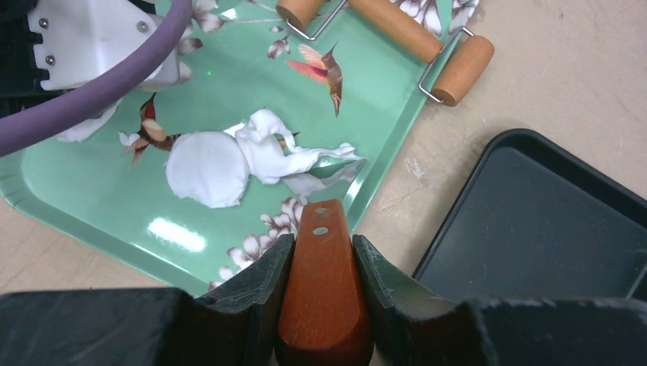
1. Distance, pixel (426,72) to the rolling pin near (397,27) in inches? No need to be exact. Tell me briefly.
About 2 in apart.
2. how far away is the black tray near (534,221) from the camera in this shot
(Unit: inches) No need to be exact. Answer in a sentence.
I'd estimate 13 in.
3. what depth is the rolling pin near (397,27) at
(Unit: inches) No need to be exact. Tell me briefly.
11 in or so.
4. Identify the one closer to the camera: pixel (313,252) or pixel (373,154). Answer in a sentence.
I'd say pixel (313,252).
